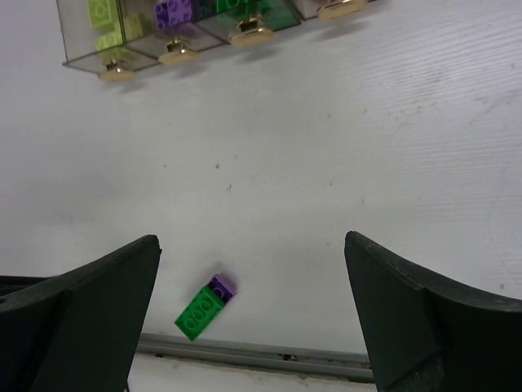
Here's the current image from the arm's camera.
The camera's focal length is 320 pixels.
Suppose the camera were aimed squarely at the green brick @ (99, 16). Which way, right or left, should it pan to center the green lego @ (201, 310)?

right

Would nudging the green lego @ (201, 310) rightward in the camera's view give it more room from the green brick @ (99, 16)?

yes

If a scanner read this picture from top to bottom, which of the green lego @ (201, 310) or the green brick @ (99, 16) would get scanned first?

the green brick

